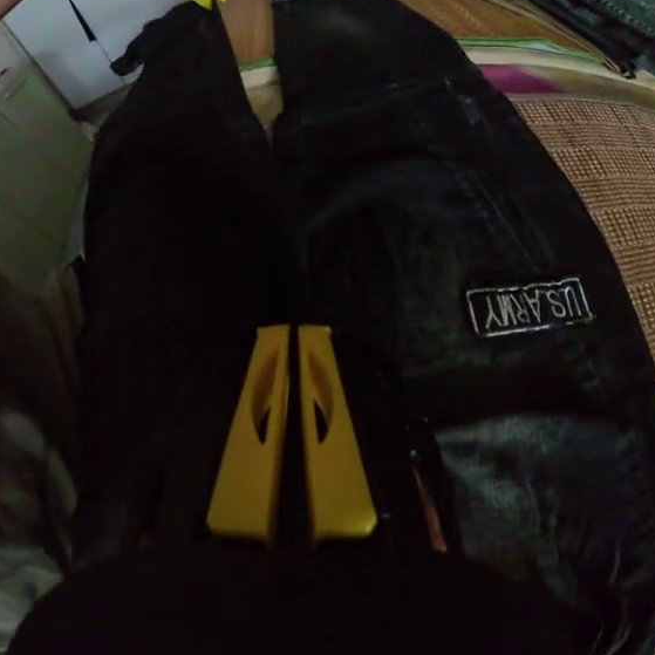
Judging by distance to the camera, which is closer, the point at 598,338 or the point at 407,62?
the point at 598,338

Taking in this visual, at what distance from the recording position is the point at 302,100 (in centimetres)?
28.1

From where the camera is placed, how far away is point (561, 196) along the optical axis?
0.727ft

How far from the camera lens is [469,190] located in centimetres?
22.6

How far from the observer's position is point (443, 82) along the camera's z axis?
10.60 inches

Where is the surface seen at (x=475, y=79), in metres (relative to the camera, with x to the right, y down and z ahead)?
(0.159, -0.255, 0.272)

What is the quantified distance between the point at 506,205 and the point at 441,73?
7.03 inches

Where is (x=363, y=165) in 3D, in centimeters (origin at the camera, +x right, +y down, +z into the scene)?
(3.0, -12.4, 24.0)

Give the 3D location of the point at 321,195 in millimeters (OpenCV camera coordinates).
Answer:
(-3, -98, 235)

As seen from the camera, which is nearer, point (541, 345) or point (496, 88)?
point (541, 345)

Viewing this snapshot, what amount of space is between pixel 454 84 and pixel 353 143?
138 millimetres

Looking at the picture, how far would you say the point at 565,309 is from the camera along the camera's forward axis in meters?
0.189

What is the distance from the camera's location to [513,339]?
0.623ft

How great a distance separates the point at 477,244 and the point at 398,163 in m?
0.088

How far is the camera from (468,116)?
0.252 meters

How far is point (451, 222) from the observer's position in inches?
8.57

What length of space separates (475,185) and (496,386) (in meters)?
0.149

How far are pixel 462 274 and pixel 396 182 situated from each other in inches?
3.35

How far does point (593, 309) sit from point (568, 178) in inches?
4.98

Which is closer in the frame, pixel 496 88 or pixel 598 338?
pixel 598 338

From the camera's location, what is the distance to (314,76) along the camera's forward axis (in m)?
0.291
